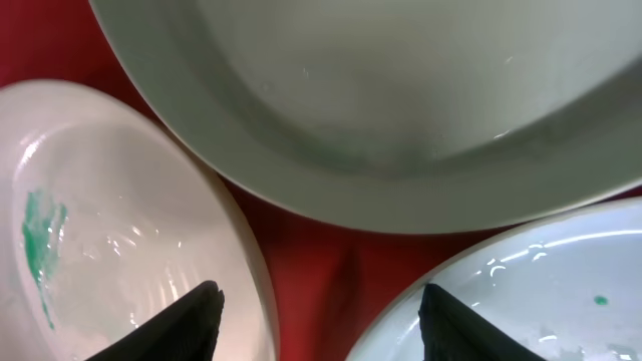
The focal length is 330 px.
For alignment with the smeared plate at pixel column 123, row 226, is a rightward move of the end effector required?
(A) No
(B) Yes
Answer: (A)
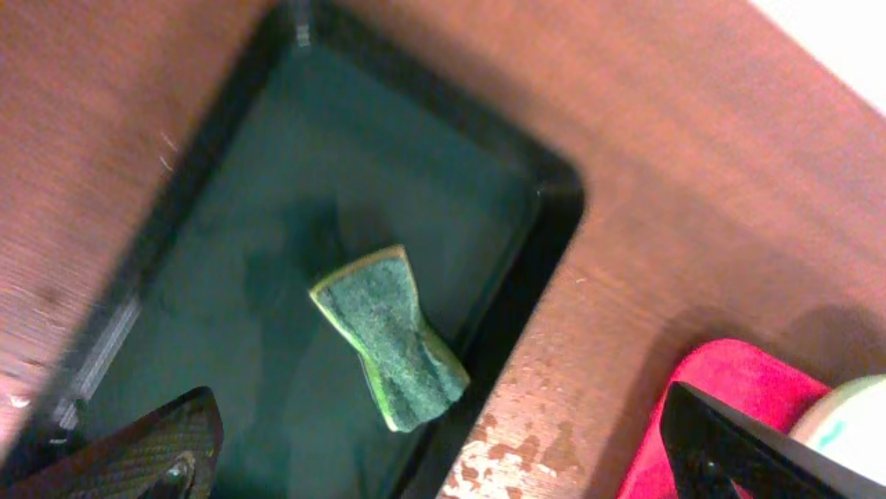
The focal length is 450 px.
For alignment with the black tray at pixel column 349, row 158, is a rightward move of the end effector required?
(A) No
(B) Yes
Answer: (A)
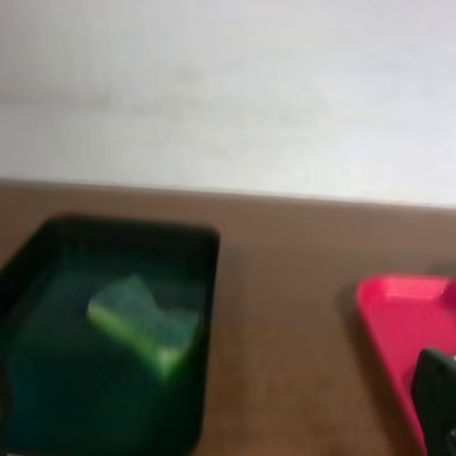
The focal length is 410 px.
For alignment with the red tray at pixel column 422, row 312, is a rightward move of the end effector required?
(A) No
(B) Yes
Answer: (B)
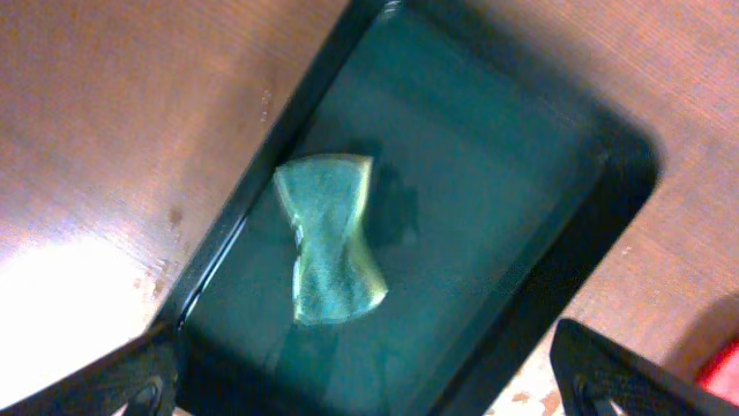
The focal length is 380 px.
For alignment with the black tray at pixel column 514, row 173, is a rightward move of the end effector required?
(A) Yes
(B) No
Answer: (A)
